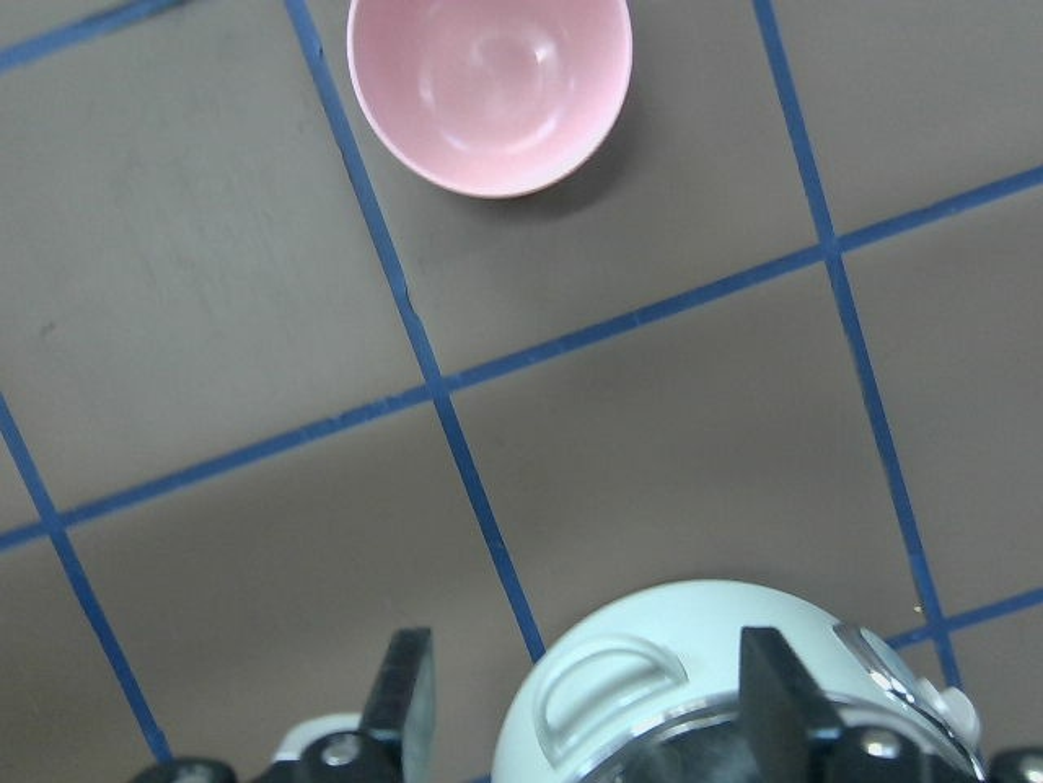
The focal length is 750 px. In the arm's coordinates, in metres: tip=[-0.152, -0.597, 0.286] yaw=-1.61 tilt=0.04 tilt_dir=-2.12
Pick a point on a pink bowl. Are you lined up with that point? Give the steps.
Pink bowl: pixel (491, 97)
Where the gripper would land: (530, 432)
Offset right in the picture ~ -0.020 m
Offset up in the picture ~ 0.185 m
Picture right, in the arm's axes = (cos(yaw), sin(yaw)) = (cos(-1.61), sin(-1.61)) = (-0.039, -0.999)
Picture up, in the arm's axes = (-sin(yaw), cos(yaw)) = (0.999, -0.039)
Move = offset right * picture right + offset up * picture up = -0.020 * (-0.039, -0.999) + 0.185 * (0.999, -0.039) = (0.186, 0.013) m
Goal = tip + move = (-0.152, -0.597) + (0.186, 0.013) = (0.034, -0.584) m
Distance to move = sqrt(0.186**2 + 0.013**2) = 0.186 m
Lined up (within 0.02 m)? 0.186 >= 0.02, so no
